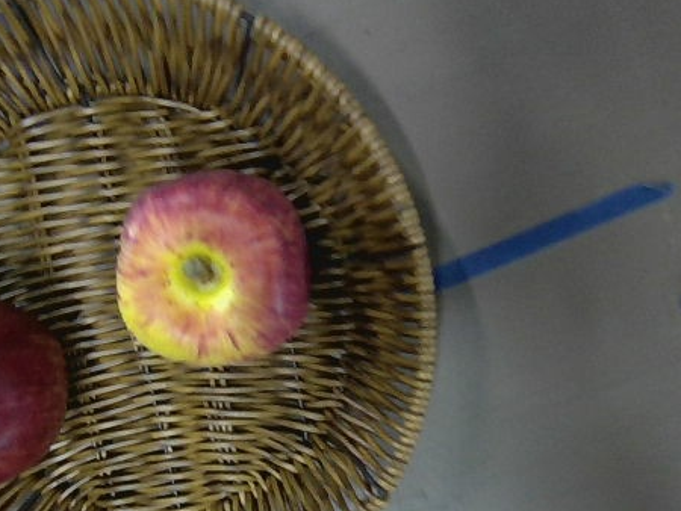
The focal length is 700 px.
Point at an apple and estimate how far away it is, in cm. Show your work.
Location: (212, 263)
Opposite edges: (212, 171), (212, 365)
Span in pixels = 365 − 171 = 194 px
Actual span ≈ 6.5 cm
Depth = focal length × actual span / span in pixels = 700 × 6.5 / 194 = 23.5 cm
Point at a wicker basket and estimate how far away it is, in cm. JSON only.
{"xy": [9, 127], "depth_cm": 26.0}
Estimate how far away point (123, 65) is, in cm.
24.7
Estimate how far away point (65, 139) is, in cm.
25.9
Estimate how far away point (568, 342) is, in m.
0.260
